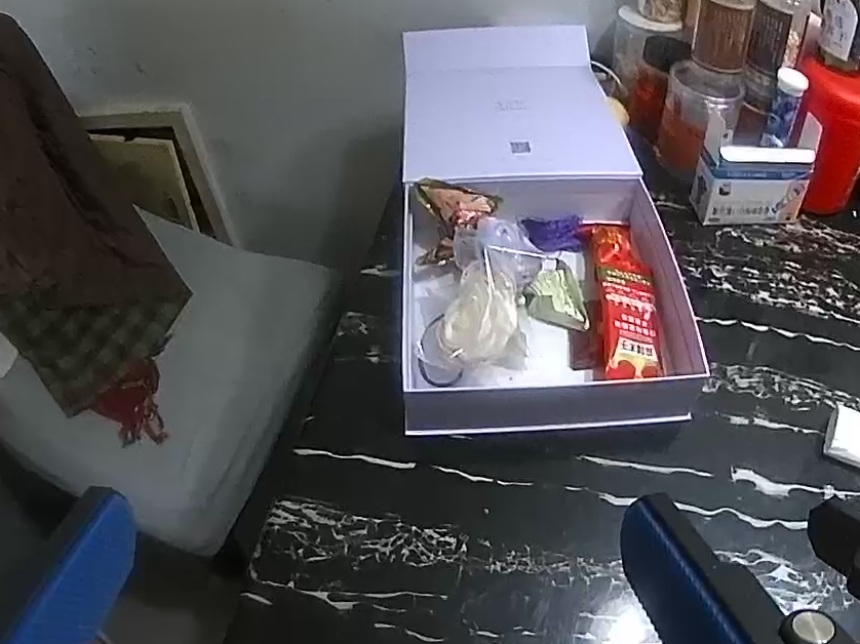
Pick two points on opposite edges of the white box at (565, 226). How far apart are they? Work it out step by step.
Actual size ~ 23.2 cm
Endpoints: (403, 235), (660, 221)
Size in the image = sqrt((660 - 403)**2 + (235 - 221)**2) = 257 px
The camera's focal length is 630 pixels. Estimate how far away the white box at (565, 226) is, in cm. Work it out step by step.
Depth = focal length * actual size / size in the image = 630 * 23.2 / 257 = 56.9 cm
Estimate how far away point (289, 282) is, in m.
0.975
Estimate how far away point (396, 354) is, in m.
0.514
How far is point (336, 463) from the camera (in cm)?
45.9
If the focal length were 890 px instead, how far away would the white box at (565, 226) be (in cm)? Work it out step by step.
Depth = focal length * actual size / size in the image = 890 * 23.2 / 257 = 80.3 cm
